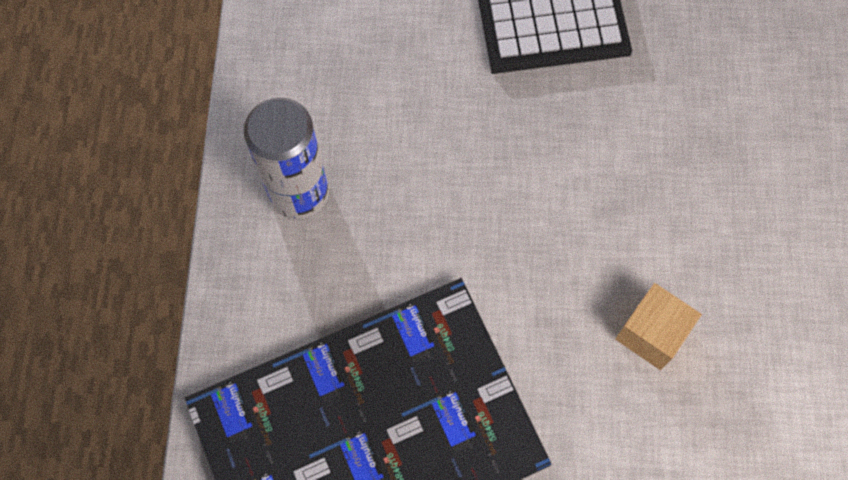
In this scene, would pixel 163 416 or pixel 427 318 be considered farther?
pixel 163 416

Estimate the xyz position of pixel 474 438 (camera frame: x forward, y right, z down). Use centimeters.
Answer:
(79.9, 4.0, 15.7)

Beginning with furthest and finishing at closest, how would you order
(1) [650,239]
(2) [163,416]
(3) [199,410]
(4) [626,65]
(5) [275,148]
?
1. (2) [163,416]
2. (4) [626,65]
3. (1) [650,239]
4. (3) [199,410]
5. (5) [275,148]

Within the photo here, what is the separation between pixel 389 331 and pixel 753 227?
1.080ft

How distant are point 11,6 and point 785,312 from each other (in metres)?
1.661

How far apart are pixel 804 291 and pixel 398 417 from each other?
360 mm

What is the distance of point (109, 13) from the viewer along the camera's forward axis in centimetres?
196.3

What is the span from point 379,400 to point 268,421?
90 mm

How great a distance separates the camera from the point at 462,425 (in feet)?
2.632

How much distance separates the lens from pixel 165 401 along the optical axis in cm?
170.8

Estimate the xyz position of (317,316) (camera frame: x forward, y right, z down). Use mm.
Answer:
(851, -90, 65)

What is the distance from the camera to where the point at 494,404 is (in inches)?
31.80

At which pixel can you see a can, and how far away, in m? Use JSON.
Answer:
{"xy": [287, 157], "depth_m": 0.757}

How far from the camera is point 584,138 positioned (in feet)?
2.967

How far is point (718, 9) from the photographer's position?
948 millimetres

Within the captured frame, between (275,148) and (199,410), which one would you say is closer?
(275,148)

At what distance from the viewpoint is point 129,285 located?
177.7 cm

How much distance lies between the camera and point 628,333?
0.809 meters
